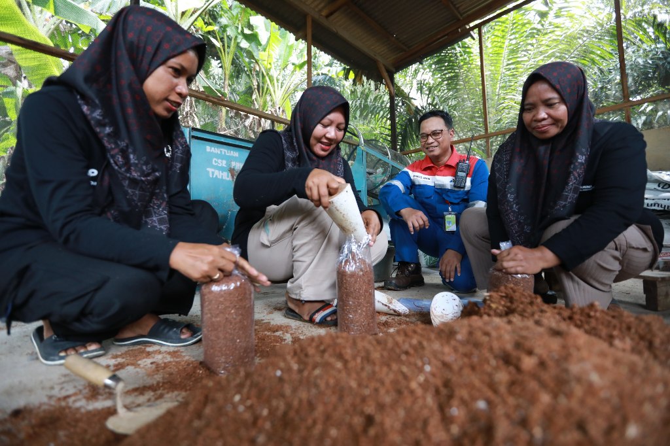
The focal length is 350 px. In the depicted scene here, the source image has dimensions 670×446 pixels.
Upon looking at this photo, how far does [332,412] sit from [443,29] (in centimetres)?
594

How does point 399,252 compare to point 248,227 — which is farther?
point 399,252

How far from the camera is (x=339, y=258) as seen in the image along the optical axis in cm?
147

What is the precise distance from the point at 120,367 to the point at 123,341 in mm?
304

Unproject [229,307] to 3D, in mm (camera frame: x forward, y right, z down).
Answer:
(1077, -328, 263)

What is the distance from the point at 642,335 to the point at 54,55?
368 cm

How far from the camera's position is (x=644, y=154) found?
1608mm

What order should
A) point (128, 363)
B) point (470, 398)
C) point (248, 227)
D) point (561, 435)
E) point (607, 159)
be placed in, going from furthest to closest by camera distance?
point (248, 227), point (607, 159), point (128, 363), point (470, 398), point (561, 435)

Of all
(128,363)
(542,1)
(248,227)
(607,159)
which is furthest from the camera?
(542,1)

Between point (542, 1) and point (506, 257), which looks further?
point (542, 1)

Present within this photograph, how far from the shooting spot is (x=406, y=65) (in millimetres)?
6062

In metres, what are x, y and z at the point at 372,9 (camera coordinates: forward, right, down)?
(4.80, 0.52, -2.96)

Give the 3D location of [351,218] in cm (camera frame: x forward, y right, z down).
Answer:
(143, 7, -2)

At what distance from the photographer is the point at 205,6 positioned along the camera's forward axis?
6711 millimetres

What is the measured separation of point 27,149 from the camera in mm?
1163

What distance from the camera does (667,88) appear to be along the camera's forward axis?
14.5ft

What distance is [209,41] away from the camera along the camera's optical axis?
8.85m

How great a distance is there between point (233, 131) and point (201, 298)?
891 cm

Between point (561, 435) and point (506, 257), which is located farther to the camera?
point (506, 257)

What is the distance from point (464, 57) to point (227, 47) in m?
5.82

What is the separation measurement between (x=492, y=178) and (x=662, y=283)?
43.4 inches

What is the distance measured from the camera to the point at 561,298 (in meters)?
2.51

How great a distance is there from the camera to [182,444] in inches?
22.6
